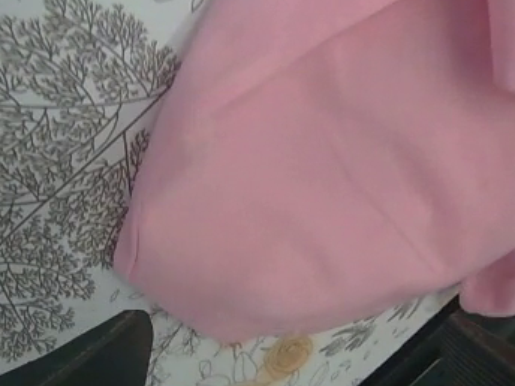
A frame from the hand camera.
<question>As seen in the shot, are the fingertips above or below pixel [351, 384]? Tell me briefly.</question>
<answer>In the shot, the fingertips are above pixel [351, 384].</answer>
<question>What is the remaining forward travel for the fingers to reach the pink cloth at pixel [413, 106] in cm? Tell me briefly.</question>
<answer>About 10.4 cm, forward only.</answer>
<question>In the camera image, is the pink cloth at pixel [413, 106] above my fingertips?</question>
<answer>Yes.</answer>
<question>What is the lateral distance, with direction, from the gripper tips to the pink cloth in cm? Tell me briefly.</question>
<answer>Best guess: 4.5 cm to the right.</answer>
